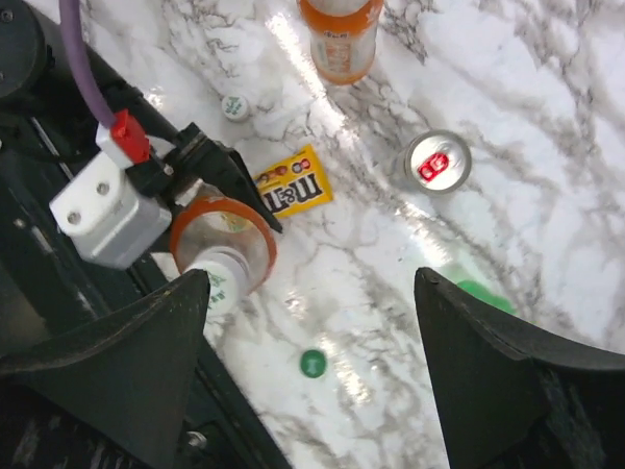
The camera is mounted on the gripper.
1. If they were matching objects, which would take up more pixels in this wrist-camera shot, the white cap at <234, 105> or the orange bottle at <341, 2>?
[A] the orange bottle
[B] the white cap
A
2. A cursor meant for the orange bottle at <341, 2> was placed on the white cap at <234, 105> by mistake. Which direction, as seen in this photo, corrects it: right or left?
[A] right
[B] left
A
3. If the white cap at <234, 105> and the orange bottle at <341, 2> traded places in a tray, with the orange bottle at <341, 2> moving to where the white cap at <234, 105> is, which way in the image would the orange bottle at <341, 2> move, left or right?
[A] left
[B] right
A
